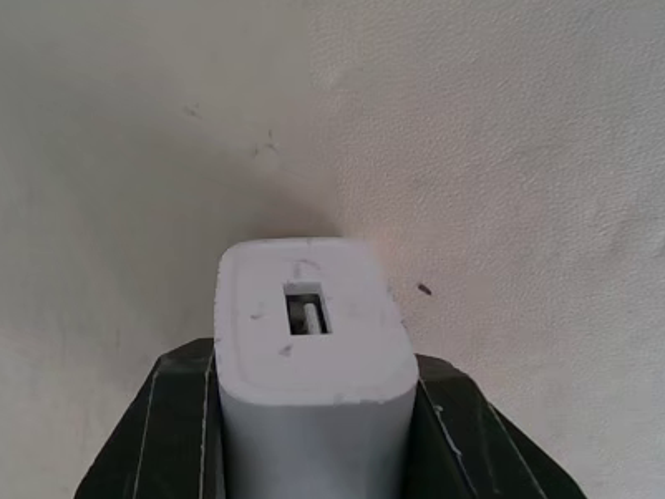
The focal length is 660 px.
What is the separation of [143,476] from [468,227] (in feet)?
0.199

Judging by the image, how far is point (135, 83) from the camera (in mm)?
88

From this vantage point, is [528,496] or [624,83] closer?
[528,496]

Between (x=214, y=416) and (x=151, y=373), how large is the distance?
0.039 ft

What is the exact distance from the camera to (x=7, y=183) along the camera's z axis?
0.302 ft

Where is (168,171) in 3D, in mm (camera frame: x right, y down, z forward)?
(-24, -11, 94)

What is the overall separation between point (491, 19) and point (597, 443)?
80mm

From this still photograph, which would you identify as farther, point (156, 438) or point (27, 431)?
point (27, 431)

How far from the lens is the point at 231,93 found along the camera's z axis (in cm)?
9.0

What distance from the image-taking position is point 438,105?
9.2cm

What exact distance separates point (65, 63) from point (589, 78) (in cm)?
6.8

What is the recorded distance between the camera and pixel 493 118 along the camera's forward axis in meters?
0.093

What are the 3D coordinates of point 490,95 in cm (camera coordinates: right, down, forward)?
(2.0, -2.0, 9.1)

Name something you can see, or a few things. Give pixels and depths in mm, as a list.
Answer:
- white charger (315, 403): 68 mm

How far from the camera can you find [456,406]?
0.076 meters

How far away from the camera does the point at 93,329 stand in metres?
0.106

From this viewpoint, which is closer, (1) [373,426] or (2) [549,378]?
(1) [373,426]

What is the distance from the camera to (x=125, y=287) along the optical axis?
0.334ft
